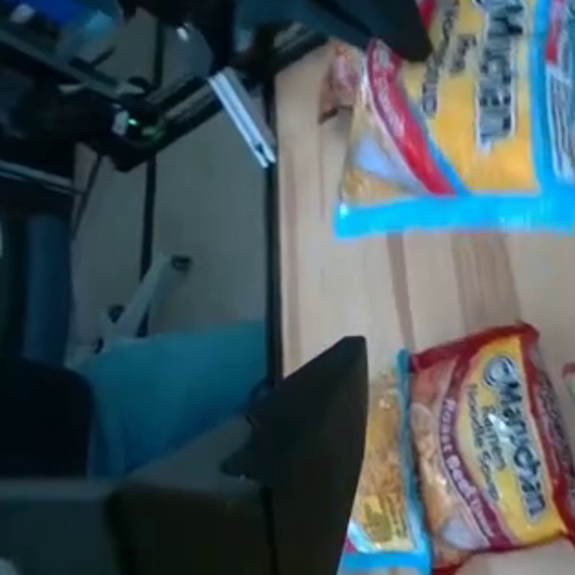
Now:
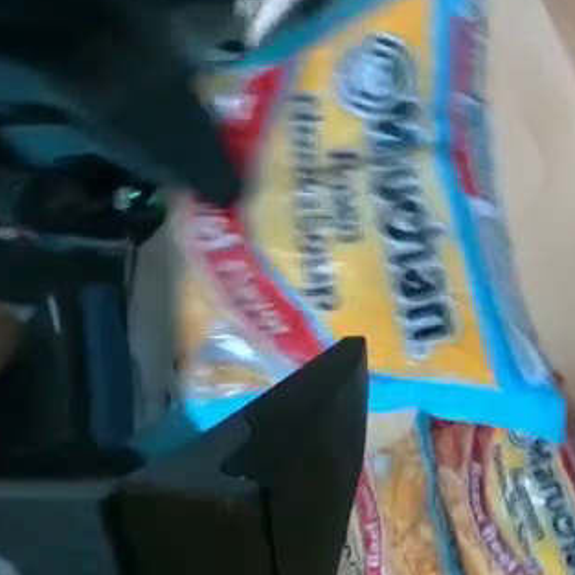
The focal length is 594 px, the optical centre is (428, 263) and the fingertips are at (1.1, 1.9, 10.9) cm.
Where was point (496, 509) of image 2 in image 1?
[463, 441]
